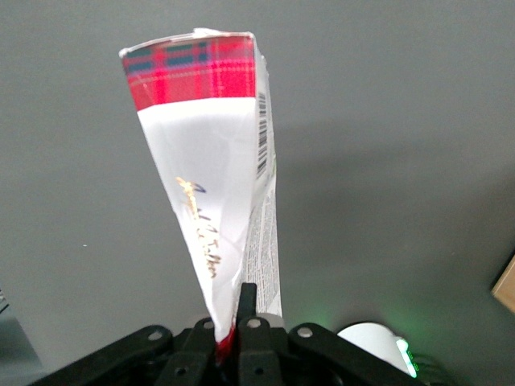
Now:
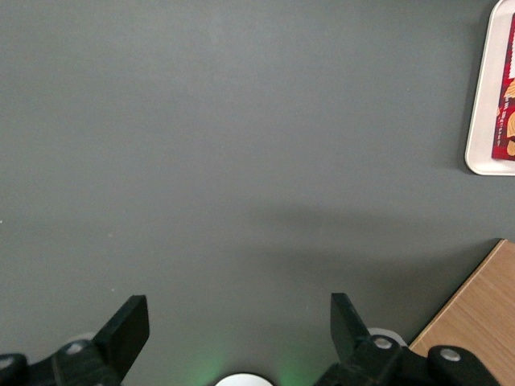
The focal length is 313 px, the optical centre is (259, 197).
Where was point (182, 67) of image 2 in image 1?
[231, 29]
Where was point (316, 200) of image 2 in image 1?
[398, 135]
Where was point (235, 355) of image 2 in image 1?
[341, 308]
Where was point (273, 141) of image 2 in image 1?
[343, 84]
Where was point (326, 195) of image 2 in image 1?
[407, 127]
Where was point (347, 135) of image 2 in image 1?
[420, 56]
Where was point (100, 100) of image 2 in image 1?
hidden
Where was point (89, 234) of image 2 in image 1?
[174, 231]
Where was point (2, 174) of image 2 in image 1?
[72, 195]
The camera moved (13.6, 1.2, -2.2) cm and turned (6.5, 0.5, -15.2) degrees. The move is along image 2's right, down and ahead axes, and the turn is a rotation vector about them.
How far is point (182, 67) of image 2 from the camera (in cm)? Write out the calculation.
In image 1: (231, 29)
Lens distortion: small
With the camera's turn undone = (231, 29) rotated by (-6.5, -0.5, 15.2) degrees = (268, 70)
Disparity in x = 268 - 182 = 86 px
Pixels from centre = 268 - 259 = 9 px
Depth = (focal length * move right - pixels from centre * move ahead) / disparity = (313 * 13.6 - 9 * (-2.2)) / 86 = (4256.8 - (-19.8)) / 86 = 4276.6 / 86 = 49.7 cm
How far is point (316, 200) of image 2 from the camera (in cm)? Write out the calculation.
In image 1: (398, 135)
Lens distortion: small
With the camera's turn undone = (398, 135) rotated by (-6.5, -0.5, 15.2) degrees = (400, 209)
Disparity in x = 400 - 316 = 84 px
Pixels from centre = 400 - 259 = 141 px
Depth = (focal length * move right - pixels from centre * move ahead) / disparity = (313 * 13.6 - 141 * (-2.2)) / 84 = (4256.8 - (-310.2)) / 84 = 4567 / 84 = 54.4 cm
